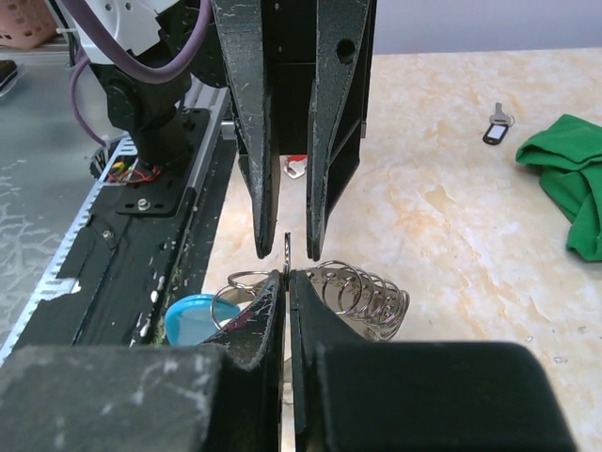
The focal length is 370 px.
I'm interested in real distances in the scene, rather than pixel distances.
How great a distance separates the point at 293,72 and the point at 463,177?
31.8cm

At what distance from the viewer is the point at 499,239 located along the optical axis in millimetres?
369

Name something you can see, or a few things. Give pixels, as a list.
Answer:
- keyring [362, 294]

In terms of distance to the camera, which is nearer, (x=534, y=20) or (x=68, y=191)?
(x=68, y=191)

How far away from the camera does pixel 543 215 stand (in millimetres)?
383

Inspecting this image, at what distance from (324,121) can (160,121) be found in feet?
1.074

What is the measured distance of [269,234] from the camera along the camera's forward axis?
14.5cm

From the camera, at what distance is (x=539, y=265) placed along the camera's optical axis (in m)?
0.347

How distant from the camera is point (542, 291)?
0.331 m

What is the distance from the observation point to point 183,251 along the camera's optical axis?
16.07 inches

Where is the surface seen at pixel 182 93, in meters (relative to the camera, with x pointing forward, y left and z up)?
(0.406, 0.132, 0.150)

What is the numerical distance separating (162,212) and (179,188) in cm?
3.8

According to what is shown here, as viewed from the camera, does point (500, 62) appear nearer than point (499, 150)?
No

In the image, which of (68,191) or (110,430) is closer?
(110,430)

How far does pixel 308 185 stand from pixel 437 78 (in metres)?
0.508

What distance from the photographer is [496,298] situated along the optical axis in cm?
33.0

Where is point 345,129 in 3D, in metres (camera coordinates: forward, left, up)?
(0.166, -0.020, 0.045)

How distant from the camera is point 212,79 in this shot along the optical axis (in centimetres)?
29.0
